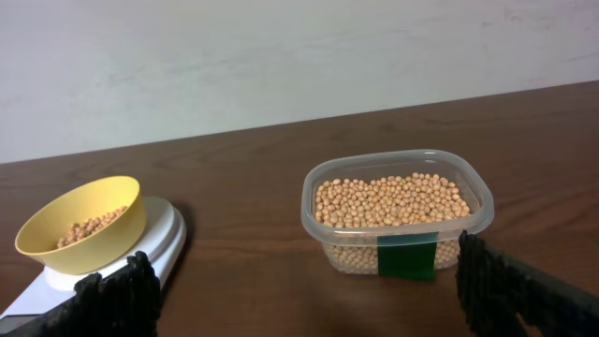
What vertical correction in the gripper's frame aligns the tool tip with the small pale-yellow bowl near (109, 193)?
Down: 113 millimeters.

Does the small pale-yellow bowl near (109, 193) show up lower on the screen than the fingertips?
No.

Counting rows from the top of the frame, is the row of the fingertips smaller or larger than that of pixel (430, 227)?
Larger.

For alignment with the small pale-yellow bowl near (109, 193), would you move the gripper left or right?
Left.

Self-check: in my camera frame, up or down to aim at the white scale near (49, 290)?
Down.

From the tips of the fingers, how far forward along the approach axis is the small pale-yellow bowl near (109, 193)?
252 millimeters.

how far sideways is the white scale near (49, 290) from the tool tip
Left: 255 millimeters.

